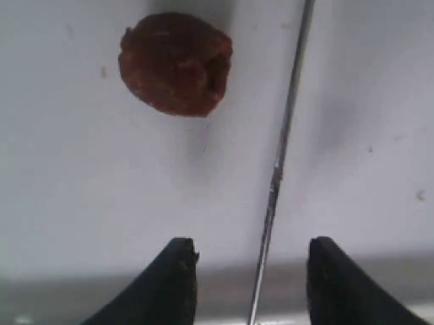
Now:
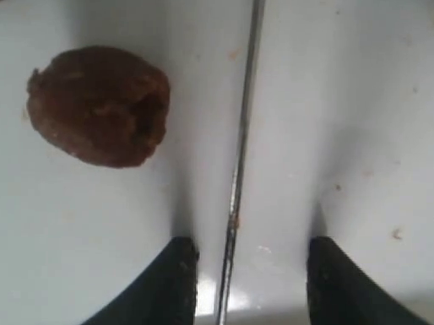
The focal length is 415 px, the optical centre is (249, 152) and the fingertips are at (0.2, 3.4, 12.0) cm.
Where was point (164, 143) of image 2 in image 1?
[224, 99]
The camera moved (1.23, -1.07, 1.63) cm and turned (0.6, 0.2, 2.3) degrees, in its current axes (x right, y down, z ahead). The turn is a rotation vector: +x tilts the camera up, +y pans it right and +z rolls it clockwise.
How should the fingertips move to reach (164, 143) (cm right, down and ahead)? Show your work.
Same point in image 1: (224, 99)
Lens distortion: small
Corrected for the turn = (224, 99) rotated by (-0.6, -0.2, -2.3) degrees = (221, 104)
Parallax in x = 221 − 164 = 57 px
Pixels from centre = 221 − 249 = -28 px
Depth = (focal length × move right − pixels from centre × move ahead) / parallax = (415 × 1.23 − (-28) × 1.63) / 57 = (510.45 − (-45.64)) / 57 = 556.09 / 57 = 9.8 cm
Right of the camera = (x − centre x) × depth / focal length = (164 − 249) × 9.8 / 415 = -2.0 cm
Down from the camera = (y − centre y) × depth / focal length = (143 − 152) × 9.8 / 415 = -0.2 cm
From the fingertips = (right, down, depth) − fingertips = (-2.0, -0.2, 9.8) − (0.2, 3.4, 12.0) = (-2.2, -3.6, -2.2) cm
Would the fingertips close on that exact spot? no
